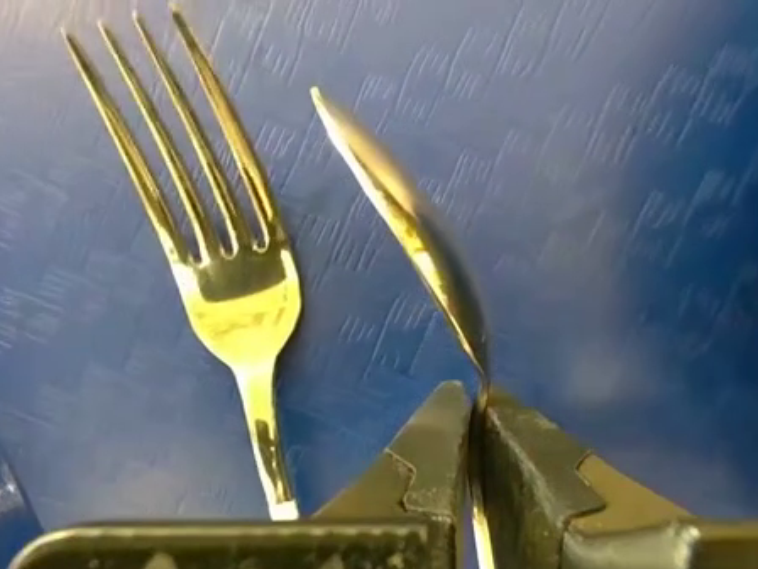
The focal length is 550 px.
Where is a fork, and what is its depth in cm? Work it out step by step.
Pixel: (237, 280)
Endpoints: (174, 276), (283, 229)
Size in pixels = √((283 − 174)² + (276 − 229)²) = 119 px
Physical size ≈ 2.7 cm
Distance = focal length × physical size ÷ size in pixels = 550 × 2.7 ÷ 119 = 12.5 cm
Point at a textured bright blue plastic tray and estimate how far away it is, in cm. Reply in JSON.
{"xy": [569, 110], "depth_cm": 12.4}
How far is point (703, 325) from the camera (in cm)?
12.2
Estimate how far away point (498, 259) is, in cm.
12.2
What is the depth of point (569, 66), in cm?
12.4
